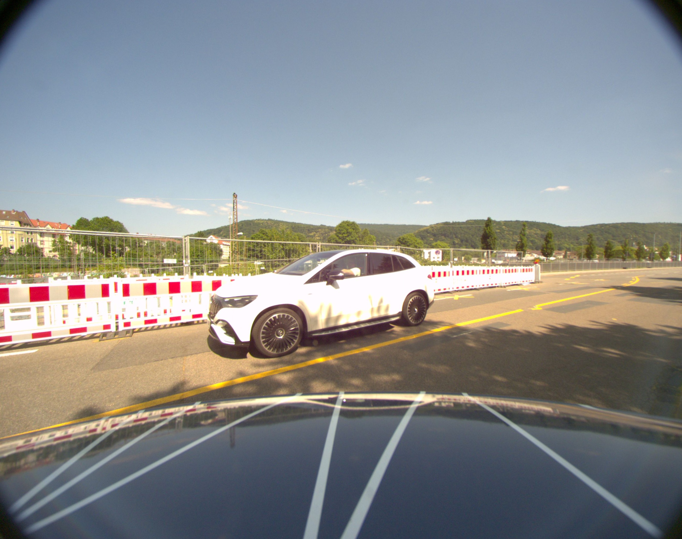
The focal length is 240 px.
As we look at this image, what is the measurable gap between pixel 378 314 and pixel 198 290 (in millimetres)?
3886

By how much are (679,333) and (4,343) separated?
13.3 metres

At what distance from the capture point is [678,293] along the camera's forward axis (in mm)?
11503

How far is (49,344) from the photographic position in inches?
153

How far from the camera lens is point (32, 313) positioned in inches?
149

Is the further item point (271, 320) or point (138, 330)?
point (138, 330)

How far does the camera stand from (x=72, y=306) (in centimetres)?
405

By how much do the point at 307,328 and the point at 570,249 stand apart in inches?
1896

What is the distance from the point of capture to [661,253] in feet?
179

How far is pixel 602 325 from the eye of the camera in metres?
5.93

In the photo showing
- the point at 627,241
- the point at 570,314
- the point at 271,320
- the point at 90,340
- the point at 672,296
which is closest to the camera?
the point at 271,320

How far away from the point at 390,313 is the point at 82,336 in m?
5.73

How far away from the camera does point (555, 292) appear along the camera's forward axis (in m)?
11.3

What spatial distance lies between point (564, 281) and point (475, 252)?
9984 millimetres

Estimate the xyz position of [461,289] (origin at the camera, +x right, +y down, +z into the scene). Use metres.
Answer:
(5.39, 0.79, 10.86)

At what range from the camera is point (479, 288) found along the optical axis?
11522 millimetres

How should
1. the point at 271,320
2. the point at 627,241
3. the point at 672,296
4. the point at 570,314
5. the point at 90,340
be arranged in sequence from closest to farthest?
the point at 271,320
the point at 90,340
the point at 570,314
the point at 672,296
the point at 627,241

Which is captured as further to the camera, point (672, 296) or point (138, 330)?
point (672, 296)

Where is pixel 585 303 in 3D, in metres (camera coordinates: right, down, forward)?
(8.96, 1.15, 8.82)

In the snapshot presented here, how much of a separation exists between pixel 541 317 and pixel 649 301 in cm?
685

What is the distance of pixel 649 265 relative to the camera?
4720 cm

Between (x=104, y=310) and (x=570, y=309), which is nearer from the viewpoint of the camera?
(x=104, y=310)

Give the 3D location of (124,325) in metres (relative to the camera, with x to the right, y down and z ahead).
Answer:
(-4.53, 1.10, 4.99)
